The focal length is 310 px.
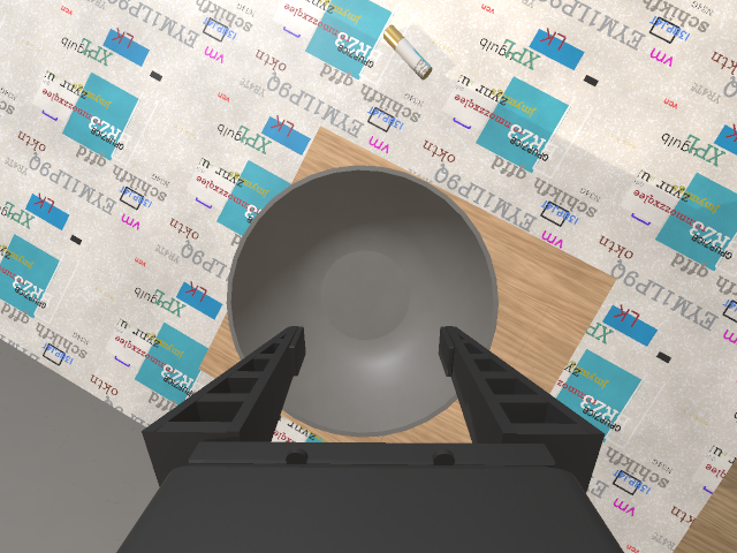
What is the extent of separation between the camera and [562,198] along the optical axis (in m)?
0.236

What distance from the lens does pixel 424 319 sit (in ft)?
0.776

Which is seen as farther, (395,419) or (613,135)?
(613,135)

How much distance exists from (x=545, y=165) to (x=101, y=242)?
363mm

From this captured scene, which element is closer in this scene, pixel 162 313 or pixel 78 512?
pixel 162 313

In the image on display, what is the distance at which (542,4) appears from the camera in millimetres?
232

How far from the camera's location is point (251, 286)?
0.698 ft

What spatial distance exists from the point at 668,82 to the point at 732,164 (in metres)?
0.076

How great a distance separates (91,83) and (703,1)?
0.473 meters

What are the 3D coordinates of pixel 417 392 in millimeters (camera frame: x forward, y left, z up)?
(212, -33, -79)

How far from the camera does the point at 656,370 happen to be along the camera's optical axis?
236mm

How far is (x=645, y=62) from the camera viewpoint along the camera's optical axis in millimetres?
229

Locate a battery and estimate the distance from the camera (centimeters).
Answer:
(407, 52), 23.0 centimeters

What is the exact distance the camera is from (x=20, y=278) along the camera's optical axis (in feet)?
0.878

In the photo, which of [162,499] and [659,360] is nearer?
[162,499]

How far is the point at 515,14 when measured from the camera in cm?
23.3

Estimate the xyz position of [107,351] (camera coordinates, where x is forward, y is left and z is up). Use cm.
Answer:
(26.5, 22.2, -6.4)

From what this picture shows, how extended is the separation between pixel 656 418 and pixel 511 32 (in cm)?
31.2

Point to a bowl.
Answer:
[363,295]
